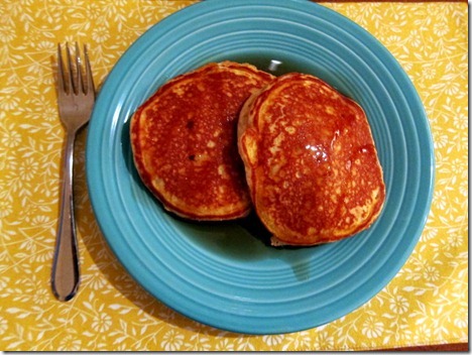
Measured from the camera, the fork handle is 0.501 m away.
From where the picture was taken, the fork seen at (72, 123) is about 0.524 m away.
Along the camera's viewing axis, the fork tine seen at (79, 71) is 0.531 m out.
The spot at pixel (31, 244) lies at roughly 0.503 m from the camera.
The stack of pancake seen at (259, 152) and the fork tine seen at (79, 71) sit about 0.162 m from each other.
The real-world distance between the pancake seen at (309, 161) and the fork seen at (72, 123) is approximately 0.185 m.
